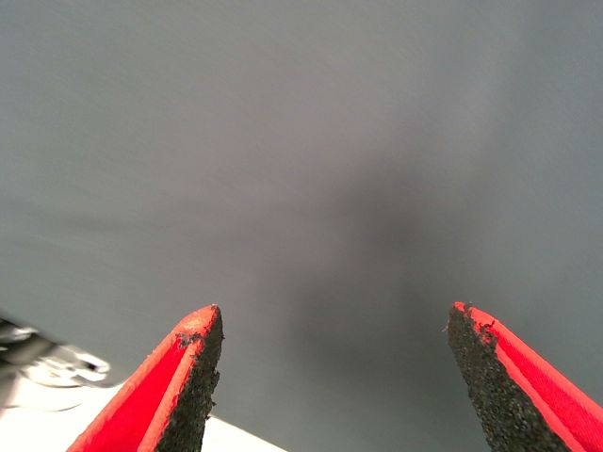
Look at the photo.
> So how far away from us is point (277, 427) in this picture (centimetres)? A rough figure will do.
about 21 centimetres
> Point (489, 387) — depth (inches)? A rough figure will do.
about 3 inches
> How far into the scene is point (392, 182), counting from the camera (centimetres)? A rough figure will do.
about 16 centimetres
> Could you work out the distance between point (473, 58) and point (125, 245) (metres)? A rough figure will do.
about 0.18 metres
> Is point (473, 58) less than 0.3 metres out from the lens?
yes
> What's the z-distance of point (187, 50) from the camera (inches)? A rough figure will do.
about 6 inches
